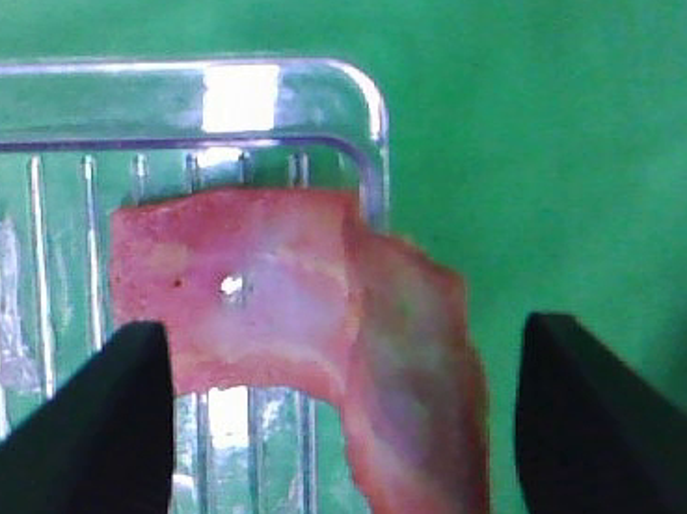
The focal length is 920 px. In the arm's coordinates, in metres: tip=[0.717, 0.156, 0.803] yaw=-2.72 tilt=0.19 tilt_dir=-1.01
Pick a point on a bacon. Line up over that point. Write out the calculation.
Bacon: pixel (272, 285)
Spot straight below the gripper: (342, 251)
Gap right in the image ≈ -0.013 m
Gap up in the image ≈ -0.010 m
Image right, in the arm's axes = (cos(yaw), sin(yaw)) = (cos(-2.72), sin(-2.72)) = (-0.912, -0.409)
Image up, in the arm's axes = (-sin(yaw), cos(yaw)) = (0.409, -0.912)
Move = gap right × image right + gap up × image up = -0.013 × (-0.912, -0.409) + (-0.010) × (0.409, -0.912) = (0.008, 0.014) m
New position = tip + move = (0.717, 0.156) + (0.008, 0.014) = (0.725, 0.170) m
Length of the move = √(0.008² + 0.014²) = 0.016 m
Lined up to begin with (within 0.02 m)? 0.016 < 0.02, so yes
